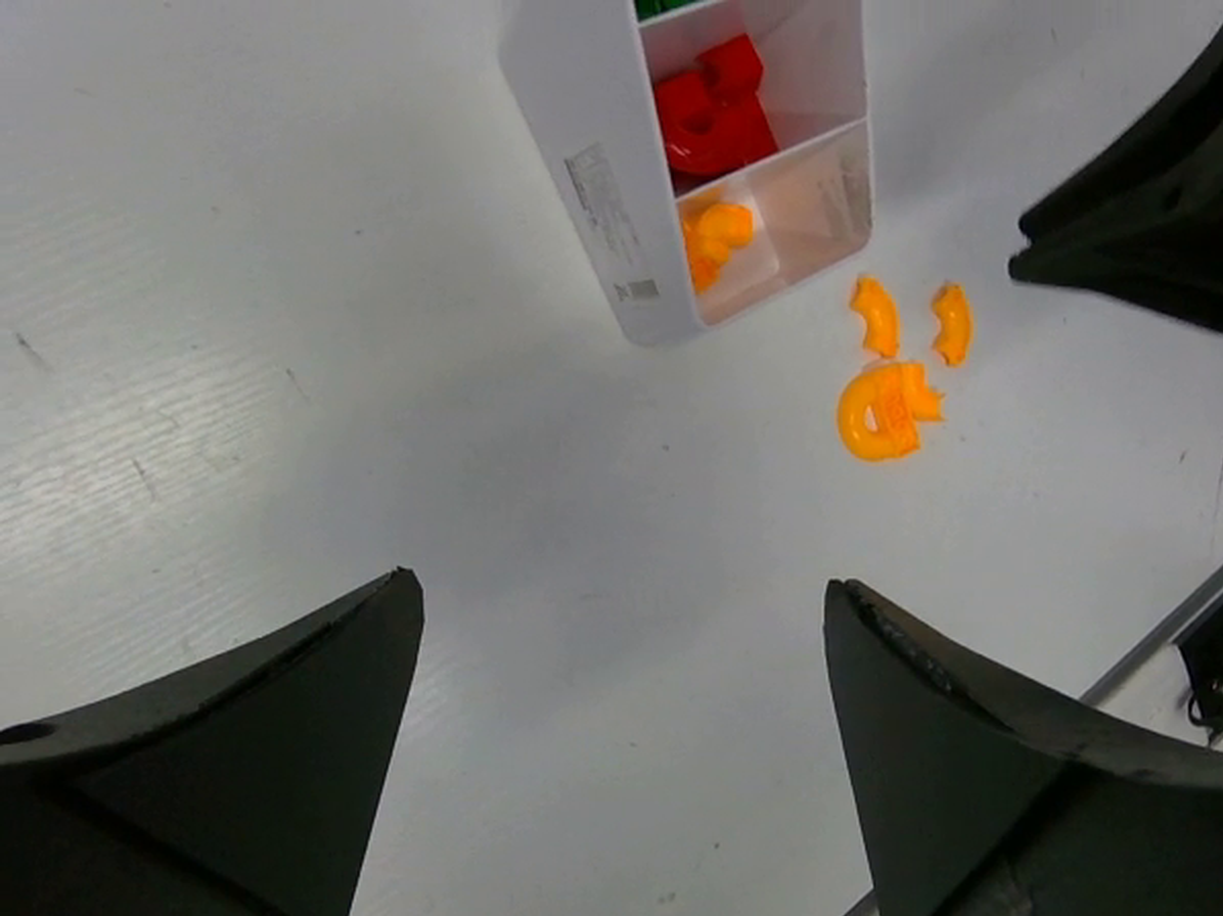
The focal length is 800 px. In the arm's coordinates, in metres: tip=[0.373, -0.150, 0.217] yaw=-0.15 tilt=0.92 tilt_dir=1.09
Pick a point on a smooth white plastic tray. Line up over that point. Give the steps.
Smooth white plastic tray: at (594, 185)
Going straight down, the gripper lands at: (450, 523)
Offset right in the picture ≈ 0.049 m
Offset up in the picture ≈ 0.137 m
Picture right, in the arm's axes = (cos(yaw), sin(yaw)) = (cos(-0.15), sin(-0.15)) = (0.989, -0.149)
Picture up, in the arm's axes = (-sin(yaw), cos(yaw)) = (0.149, 0.989)
Move = offset right × picture right + offset up × picture up = 0.049 × (0.989, -0.149) + 0.137 × (0.149, 0.989) = (0.069, 0.128) m
New position = tip + move = (0.373, -0.150) + (0.069, 0.128) = (0.442, -0.022) m
Length of the move = √(0.069² + 0.128²) = 0.145 m
Lined up before moving (within 0.02 m)? 0.145 ≥ 0.02, so no
